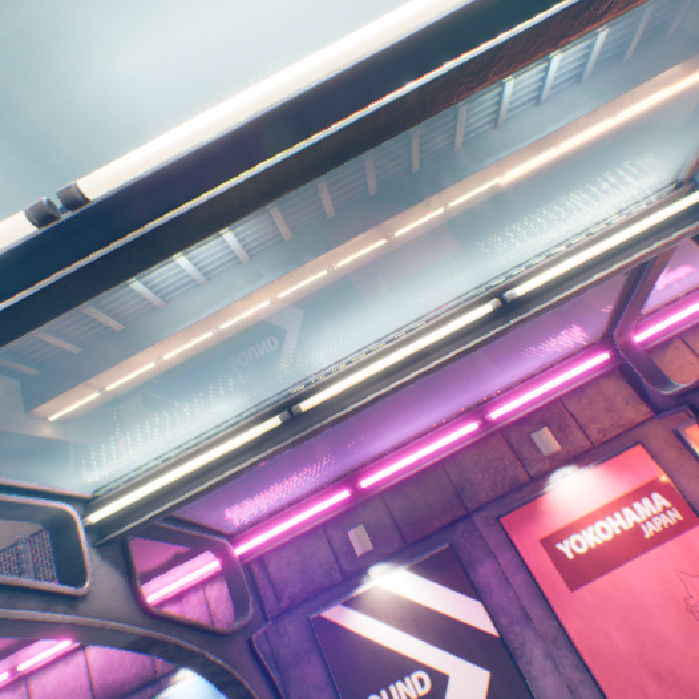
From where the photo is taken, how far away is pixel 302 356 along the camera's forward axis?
3136 cm

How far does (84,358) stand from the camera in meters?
15.2

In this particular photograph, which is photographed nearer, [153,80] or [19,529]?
[153,80]

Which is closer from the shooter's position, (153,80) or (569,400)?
(569,400)

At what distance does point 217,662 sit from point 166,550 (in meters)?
3.57

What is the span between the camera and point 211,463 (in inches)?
171

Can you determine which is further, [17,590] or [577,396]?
[577,396]

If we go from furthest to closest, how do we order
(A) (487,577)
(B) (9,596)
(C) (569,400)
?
1. (C) (569,400)
2. (A) (487,577)
3. (B) (9,596)

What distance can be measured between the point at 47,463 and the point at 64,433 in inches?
64.6

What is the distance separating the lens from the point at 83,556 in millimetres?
3880

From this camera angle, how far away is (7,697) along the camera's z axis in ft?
24.9

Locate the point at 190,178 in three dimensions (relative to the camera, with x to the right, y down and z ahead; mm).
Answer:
(-719, -774, 1850)

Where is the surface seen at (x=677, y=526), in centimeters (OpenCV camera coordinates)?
(502, 271, 696)

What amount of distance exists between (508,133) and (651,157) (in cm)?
977

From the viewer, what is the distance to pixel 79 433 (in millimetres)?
16936

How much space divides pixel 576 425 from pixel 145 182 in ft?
25.9

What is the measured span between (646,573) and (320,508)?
16.4ft

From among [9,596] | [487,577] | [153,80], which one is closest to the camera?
[9,596]

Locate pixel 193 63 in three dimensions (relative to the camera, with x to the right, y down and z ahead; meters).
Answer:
(-3.53, -6.47, 9.13)

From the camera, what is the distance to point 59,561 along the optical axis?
12.8 ft

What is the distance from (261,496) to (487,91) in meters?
12.2

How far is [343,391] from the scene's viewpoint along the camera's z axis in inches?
173

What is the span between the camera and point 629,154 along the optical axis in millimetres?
20748
